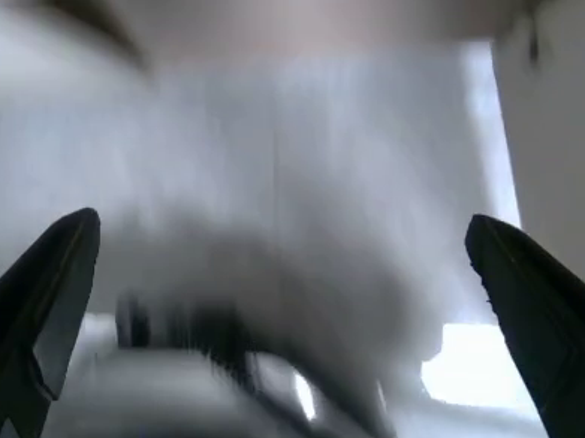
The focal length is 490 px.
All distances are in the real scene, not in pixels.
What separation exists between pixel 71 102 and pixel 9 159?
139mm

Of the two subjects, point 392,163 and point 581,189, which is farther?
point 392,163

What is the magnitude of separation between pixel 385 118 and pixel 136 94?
0.350 metres

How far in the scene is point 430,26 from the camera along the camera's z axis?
560mm

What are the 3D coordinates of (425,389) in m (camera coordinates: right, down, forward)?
(0.200, 0.258, 0.745)

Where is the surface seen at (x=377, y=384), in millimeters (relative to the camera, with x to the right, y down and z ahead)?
(129, 254, 749)

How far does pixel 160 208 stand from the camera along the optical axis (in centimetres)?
72.4

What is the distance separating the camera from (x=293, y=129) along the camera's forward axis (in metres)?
0.686

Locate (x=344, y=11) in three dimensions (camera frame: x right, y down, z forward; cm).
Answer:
(5.8, -23.4, 56.5)

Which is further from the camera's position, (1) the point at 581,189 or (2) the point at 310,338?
(2) the point at 310,338

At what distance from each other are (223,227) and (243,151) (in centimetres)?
11.6

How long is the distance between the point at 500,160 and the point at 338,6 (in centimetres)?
29.3

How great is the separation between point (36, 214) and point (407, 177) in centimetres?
56.7

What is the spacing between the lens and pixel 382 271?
70.9 cm

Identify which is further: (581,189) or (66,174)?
(66,174)

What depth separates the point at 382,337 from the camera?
730 mm

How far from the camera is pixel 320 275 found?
0.719 meters

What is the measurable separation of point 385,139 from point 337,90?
0.305 feet

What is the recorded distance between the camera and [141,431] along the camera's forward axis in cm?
51.0

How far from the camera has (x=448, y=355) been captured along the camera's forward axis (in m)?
0.729

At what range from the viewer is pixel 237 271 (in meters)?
0.730
